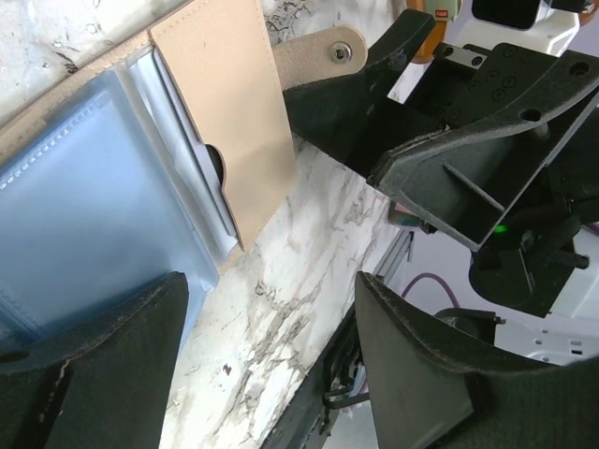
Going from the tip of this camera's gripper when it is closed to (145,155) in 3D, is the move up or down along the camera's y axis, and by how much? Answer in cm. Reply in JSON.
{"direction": "up", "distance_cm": 4.2}

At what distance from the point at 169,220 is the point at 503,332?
36.6cm

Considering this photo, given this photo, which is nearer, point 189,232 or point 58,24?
point 58,24

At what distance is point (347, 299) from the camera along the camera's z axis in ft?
1.37

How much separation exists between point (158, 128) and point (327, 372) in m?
0.31

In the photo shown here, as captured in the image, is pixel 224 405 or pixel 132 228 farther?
pixel 224 405

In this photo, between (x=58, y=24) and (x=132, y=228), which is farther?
(x=132, y=228)

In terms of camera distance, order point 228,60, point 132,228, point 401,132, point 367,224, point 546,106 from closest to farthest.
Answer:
point 132,228 < point 228,60 < point 546,106 < point 401,132 < point 367,224

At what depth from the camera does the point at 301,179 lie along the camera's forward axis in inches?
10.25

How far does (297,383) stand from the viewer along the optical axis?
0.32 metres

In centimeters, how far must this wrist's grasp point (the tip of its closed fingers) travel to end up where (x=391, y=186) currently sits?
6.0

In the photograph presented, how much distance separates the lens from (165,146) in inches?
5.19

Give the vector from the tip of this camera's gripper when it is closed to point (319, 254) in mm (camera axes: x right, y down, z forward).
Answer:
(27, 3, 168)

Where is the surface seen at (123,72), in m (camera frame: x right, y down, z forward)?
(-0.050, -0.043, 0.114)

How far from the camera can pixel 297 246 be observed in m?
0.27

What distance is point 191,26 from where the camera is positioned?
13.1cm

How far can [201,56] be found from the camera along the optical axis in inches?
5.40

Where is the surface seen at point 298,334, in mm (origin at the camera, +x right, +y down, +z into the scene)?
(-1, 82, 303)

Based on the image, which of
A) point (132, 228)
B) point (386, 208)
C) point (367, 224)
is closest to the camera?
point (132, 228)

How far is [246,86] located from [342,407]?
13.42 inches

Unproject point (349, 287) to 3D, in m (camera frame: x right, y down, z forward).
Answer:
(0.051, 0.065, 0.415)

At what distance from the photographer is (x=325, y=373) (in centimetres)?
37.9

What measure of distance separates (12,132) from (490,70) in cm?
21.9

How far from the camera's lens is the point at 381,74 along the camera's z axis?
0.23m

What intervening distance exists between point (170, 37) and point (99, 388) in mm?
102

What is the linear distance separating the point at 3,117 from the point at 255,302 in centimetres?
16.1

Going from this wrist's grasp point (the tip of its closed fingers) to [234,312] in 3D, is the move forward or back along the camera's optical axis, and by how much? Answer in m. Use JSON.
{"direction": "forward", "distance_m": 0.061}
